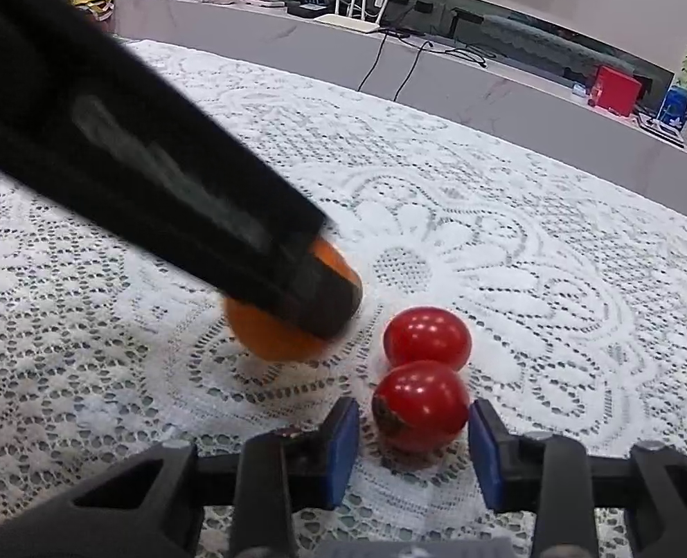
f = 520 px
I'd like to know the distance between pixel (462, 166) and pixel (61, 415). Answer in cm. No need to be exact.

33 cm.

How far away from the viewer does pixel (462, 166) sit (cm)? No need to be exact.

39 cm.

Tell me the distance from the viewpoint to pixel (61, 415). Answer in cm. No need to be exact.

15 cm.

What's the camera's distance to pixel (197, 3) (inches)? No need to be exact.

63 in.

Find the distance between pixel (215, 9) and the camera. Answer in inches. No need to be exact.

63 in.

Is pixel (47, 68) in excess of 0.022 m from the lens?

Yes.

